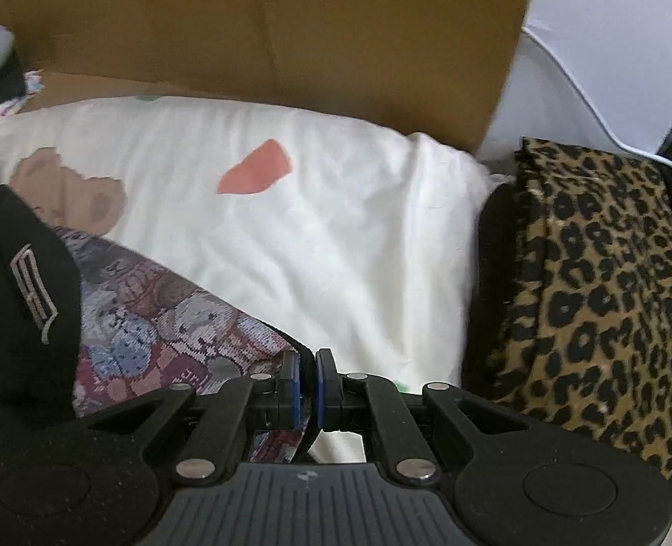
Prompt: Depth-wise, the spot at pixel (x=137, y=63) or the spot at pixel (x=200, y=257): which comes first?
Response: The spot at pixel (x=200, y=257)

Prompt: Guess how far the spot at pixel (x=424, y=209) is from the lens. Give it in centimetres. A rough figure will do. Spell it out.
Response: Thirty-one centimetres

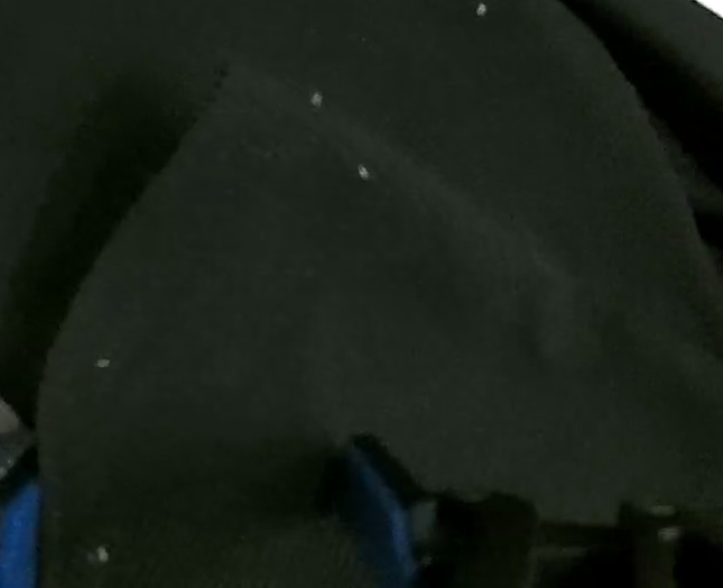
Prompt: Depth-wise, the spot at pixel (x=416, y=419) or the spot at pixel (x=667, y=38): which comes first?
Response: The spot at pixel (x=416, y=419)

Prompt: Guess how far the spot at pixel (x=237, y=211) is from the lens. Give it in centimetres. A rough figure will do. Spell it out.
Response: Seventeen centimetres

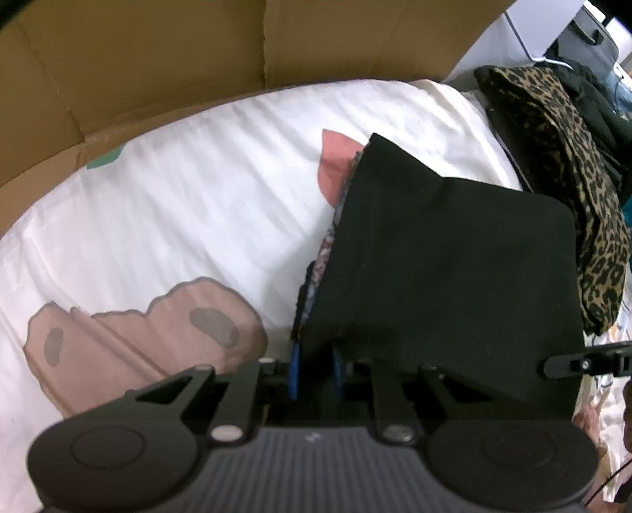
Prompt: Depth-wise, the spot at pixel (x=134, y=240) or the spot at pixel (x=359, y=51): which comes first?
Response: The spot at pixel (x=134, y=240)

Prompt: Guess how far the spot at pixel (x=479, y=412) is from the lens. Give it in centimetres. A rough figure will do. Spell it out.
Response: Six centimetres

